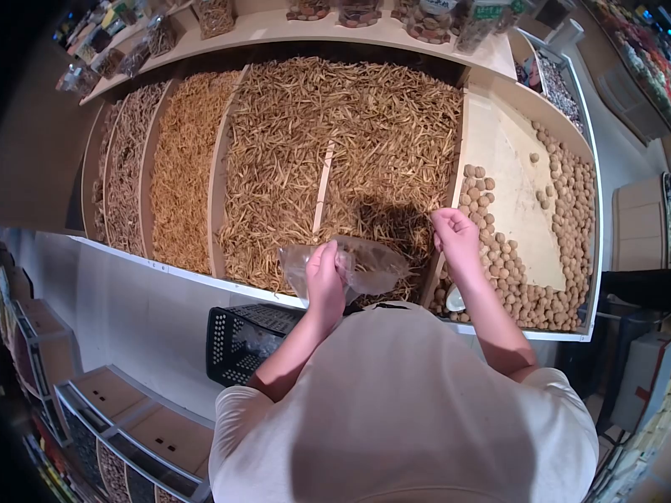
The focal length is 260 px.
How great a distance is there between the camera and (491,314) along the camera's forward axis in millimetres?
372

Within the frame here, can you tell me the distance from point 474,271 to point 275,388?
389 mm

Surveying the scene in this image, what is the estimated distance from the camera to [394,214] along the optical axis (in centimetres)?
58.0

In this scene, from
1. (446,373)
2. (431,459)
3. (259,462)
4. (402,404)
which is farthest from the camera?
(446,373)

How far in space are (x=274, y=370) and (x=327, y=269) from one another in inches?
8.03

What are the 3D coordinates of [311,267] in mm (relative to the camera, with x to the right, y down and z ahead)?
(-40, 27, 422)

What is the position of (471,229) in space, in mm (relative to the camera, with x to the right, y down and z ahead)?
(233, -40, 400)

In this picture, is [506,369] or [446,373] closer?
[446,373]

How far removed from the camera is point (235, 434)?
0.236 metres

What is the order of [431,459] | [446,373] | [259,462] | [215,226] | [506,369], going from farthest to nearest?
[215,226] > [506,369] > [446,373] > [259,462] > [431,459]

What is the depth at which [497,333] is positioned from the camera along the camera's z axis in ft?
1.206

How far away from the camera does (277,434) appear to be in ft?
0.706

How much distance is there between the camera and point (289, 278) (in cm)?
64.5

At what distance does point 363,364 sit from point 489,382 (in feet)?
0.533

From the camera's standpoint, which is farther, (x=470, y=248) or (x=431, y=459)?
(x=470, y=248)

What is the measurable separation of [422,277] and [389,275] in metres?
0.178

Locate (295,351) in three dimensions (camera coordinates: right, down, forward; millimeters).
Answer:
(-70, 166, 407)

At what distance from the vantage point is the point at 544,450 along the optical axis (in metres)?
0.120

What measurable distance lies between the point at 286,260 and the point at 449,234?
1.251 feet

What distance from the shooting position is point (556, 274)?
622mm

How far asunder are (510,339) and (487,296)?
0.308 feet

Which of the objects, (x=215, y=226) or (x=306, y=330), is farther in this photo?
(x=215, y=226)

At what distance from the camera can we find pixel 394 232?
594 millimetres
